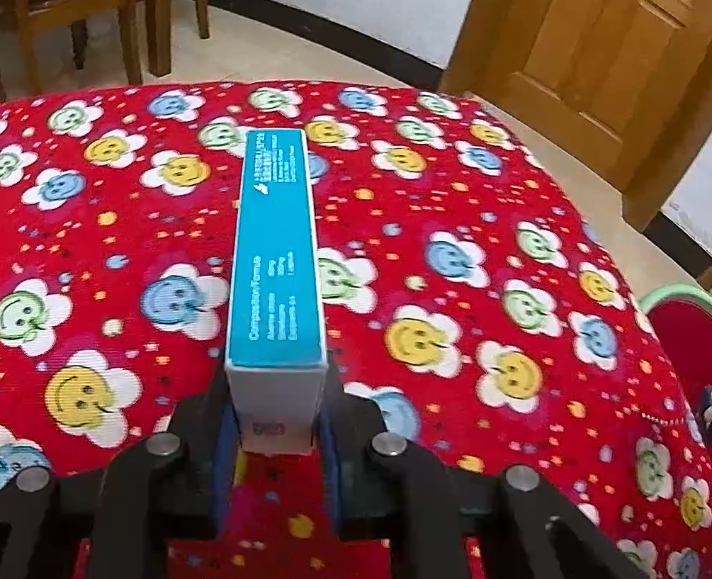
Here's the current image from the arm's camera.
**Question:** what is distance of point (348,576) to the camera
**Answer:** approx. 5.1 inches

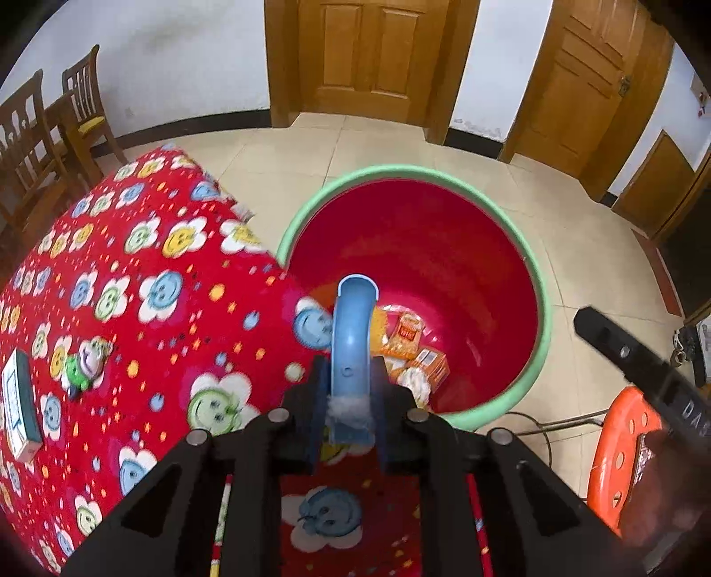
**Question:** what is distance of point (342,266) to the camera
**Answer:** approx. 13.3 inches

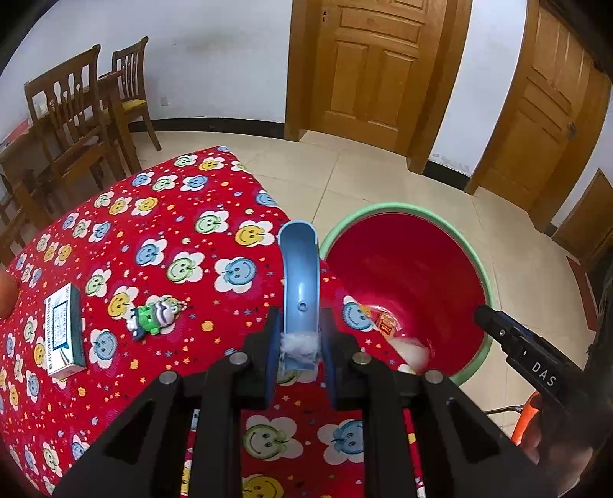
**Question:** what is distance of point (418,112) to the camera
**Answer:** approx. 49.3 inches

